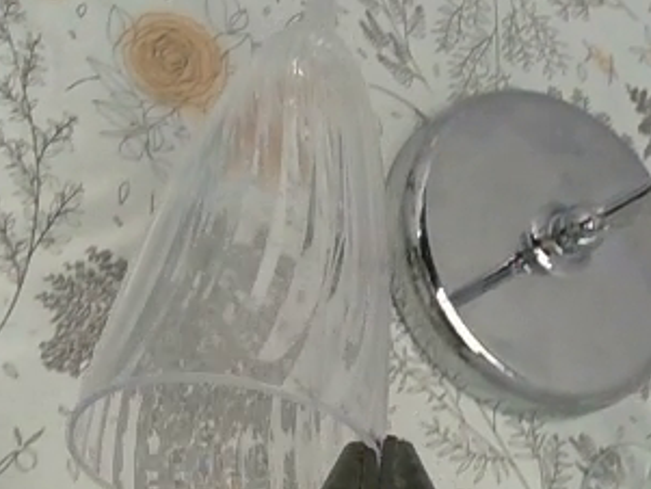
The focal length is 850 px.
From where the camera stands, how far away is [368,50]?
0.38 metres

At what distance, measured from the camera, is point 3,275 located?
0.29 m

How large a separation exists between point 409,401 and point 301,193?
151mm

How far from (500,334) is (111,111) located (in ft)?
0.56

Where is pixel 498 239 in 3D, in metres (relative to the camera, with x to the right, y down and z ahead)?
(0.071, -0.002, 0.347)

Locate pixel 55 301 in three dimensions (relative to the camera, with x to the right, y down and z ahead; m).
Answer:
(-0.091, 0.020, 0.294)

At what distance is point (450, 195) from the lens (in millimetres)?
349

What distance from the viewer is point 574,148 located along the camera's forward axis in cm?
37.5

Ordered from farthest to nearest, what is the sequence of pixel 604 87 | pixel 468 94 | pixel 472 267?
1. pixel 604 87
2. pixel 468 94
3. pixel 472 267

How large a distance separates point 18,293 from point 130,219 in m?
0.05

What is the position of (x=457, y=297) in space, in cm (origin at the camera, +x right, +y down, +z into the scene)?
(5.2, 2.1, 33.4)

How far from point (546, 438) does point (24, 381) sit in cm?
20.6

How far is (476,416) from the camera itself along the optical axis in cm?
33.9

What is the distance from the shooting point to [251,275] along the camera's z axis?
0.615 feet

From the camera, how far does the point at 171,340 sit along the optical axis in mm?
175

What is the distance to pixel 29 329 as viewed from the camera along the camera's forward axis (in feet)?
0.95

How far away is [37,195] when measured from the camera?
0.30 metres

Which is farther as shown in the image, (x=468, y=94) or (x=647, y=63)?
(x=647, y=63)

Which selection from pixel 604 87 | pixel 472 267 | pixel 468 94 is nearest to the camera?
pixel 472 267

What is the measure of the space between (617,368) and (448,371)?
0.07 meters

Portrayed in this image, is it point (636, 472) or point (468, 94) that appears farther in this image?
point (468, 94)
